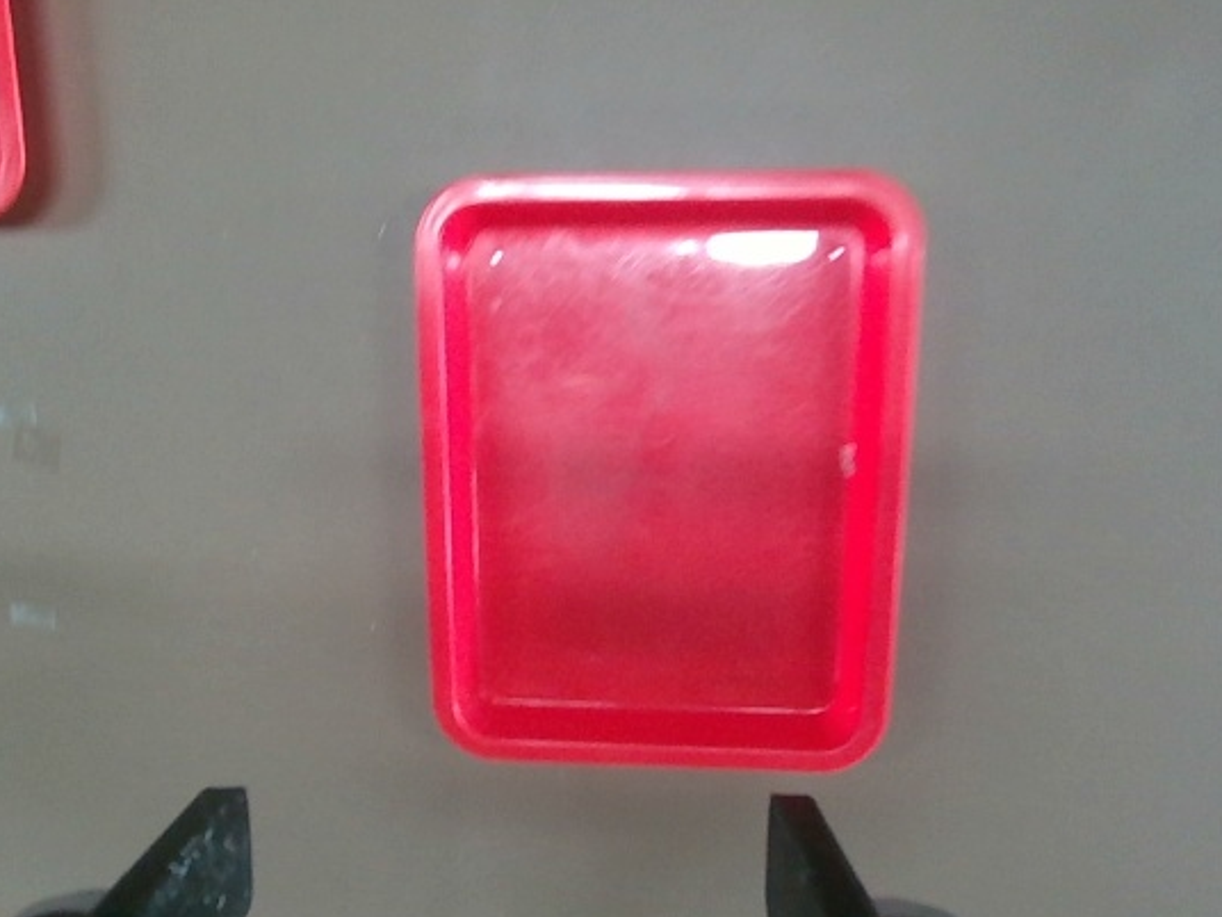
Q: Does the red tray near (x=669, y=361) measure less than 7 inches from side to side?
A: No
